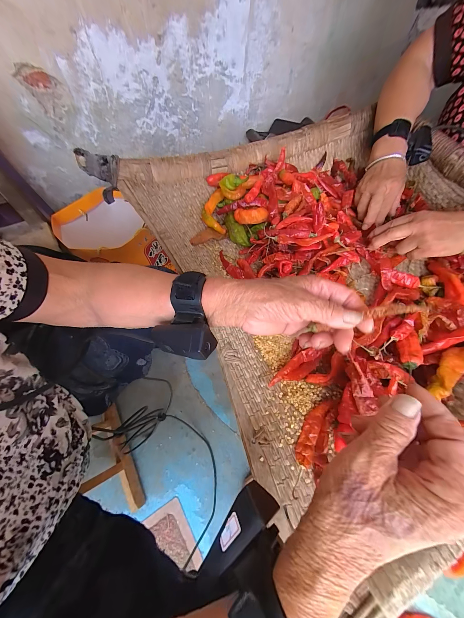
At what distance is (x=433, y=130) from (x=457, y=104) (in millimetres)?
41

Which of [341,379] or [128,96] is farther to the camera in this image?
[128,96]

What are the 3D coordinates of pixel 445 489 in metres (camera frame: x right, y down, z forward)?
(0.118, 0.100, 0.122)

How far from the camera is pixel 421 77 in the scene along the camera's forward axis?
0.392 metres

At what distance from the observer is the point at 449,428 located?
14.1 cm

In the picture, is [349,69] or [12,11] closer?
[12,11]

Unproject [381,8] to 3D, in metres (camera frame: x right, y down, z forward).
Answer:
(0.379, -0.765, 0.562)

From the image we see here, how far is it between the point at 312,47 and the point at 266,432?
0.889 metres

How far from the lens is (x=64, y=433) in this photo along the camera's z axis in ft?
0.923

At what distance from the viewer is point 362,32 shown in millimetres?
601

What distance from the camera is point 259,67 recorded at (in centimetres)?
60.6

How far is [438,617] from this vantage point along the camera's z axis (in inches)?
18.57

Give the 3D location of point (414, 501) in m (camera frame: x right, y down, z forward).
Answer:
(0.103, 0.109, 0.124)

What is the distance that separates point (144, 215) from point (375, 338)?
0.436 m

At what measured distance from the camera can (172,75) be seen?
0.590m

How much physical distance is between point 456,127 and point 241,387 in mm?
601

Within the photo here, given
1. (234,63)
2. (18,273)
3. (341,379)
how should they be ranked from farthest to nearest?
(234,63), (341,379), (18,273)

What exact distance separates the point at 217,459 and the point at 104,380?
399 millimetres

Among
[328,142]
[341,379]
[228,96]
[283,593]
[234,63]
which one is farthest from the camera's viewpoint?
[228,96]

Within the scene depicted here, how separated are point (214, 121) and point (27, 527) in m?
0.966

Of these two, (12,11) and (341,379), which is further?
(12,11)

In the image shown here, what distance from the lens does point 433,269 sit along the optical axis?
0.385 m

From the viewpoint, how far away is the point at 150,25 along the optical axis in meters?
0.524
